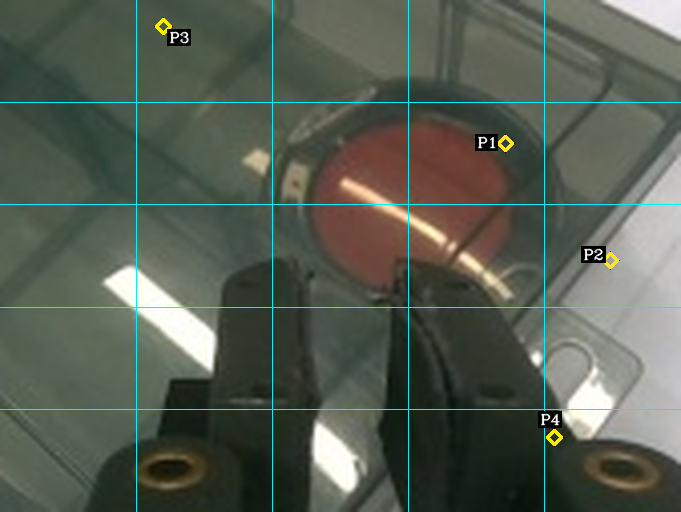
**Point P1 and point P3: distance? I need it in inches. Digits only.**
3.7

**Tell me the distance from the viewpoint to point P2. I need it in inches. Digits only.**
7.4

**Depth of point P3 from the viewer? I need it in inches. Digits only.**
8.8

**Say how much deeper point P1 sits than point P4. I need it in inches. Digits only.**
4.2

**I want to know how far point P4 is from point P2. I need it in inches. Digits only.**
4.6

